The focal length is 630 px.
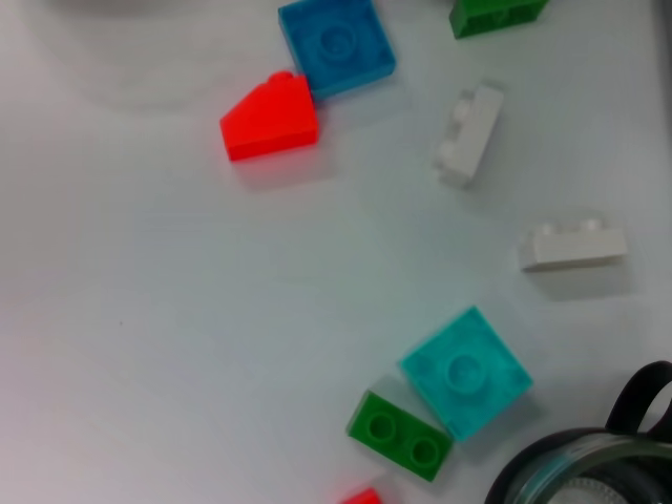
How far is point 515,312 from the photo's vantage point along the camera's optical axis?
0.741ft

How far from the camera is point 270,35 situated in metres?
0.234

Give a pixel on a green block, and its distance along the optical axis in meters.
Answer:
[400, 435], 0.207 meters

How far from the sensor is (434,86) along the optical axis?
237 millimetres

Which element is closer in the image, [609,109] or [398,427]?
[398,427]

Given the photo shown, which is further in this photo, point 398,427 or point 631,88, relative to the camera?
point 631,88

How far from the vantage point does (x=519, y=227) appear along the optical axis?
23.1 centimetres

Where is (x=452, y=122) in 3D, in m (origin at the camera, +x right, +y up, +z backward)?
(0.040, 0.048, -0.233)

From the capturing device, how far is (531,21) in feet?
0.803

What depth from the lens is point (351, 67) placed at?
0.747 ft

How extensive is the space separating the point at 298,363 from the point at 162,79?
112 millimetres

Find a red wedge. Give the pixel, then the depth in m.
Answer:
(269,119), 0.219 m

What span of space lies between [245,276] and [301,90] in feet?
0.221

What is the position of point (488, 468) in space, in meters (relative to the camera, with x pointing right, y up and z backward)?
(0.049, -0.073, -0.217)

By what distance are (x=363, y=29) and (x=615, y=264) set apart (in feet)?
0.408

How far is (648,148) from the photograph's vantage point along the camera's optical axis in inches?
9.50

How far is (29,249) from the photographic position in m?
0.215

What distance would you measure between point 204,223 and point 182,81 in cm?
5.2
